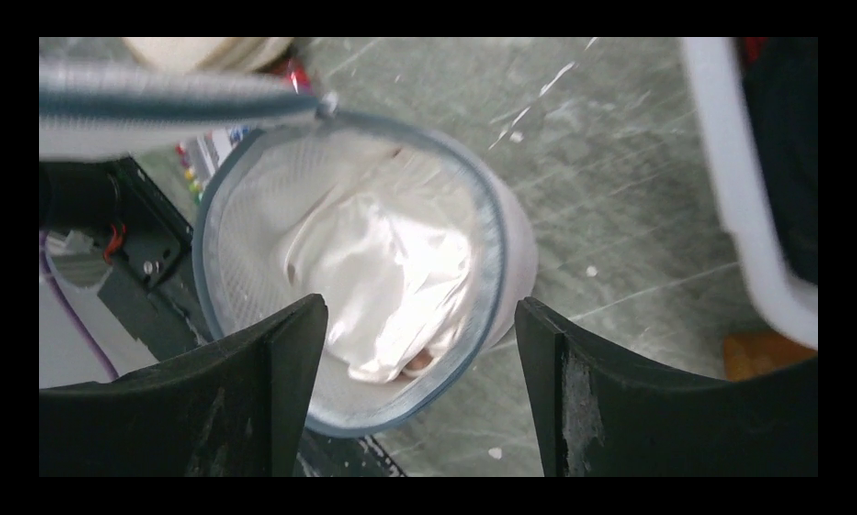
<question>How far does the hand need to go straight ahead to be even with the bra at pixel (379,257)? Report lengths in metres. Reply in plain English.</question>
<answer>In the gripper's forward direction, the gap from the tips to the bra at pixel (379,257) measures 0.072 metres.</answer>
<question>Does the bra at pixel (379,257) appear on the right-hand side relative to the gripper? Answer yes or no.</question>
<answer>no</answer>
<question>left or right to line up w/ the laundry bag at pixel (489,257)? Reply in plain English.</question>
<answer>From the hand's current position, the laundry bag at pixel (489,257) is to the right.</answer>
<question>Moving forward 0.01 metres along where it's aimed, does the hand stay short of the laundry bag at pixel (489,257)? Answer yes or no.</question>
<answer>yes</answer>
